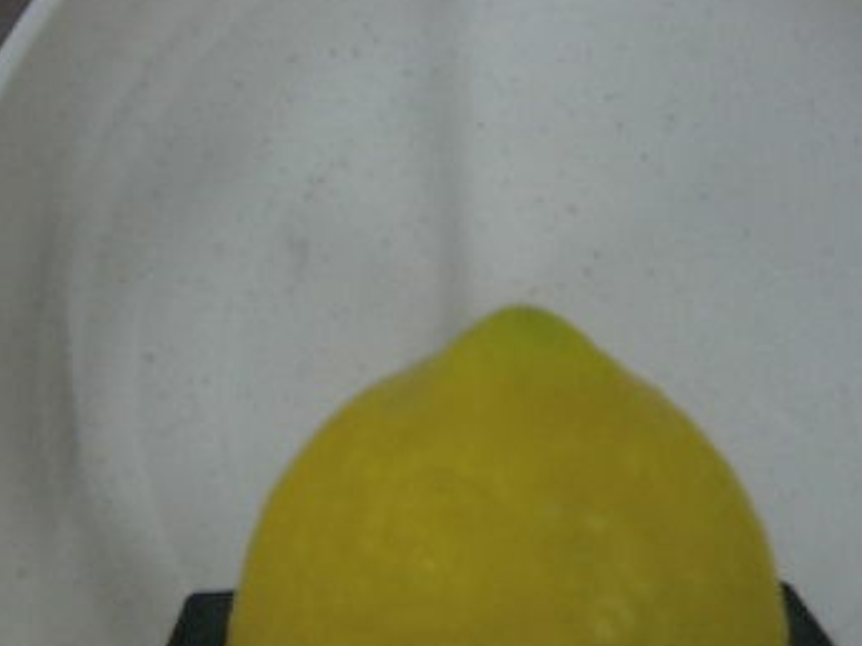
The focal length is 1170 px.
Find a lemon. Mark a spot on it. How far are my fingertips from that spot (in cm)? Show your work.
Where the fingertips would meet: at (484, 642), depth ~ 16.0 cm
Lemon: at (507, 612), depth ~ 11.7 cm
Forward = object depth - fingertip depth = 11.7 - 16.0 = -4.3 cm
Right of the fingertips ~ -0.1 cm
Down from the fingertips ~ -1.9 cm
Straight-line distance = sqrt(forward**2 + right**2 + down**2) = sqrt((-4.3)**2 + (-0.1)**2 + (-1.9)**2) = 4.7 cm
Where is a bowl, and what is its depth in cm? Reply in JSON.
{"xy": [712, 23], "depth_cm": 17.3}
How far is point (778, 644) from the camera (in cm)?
13.2
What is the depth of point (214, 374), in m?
0.181
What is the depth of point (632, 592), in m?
0.119
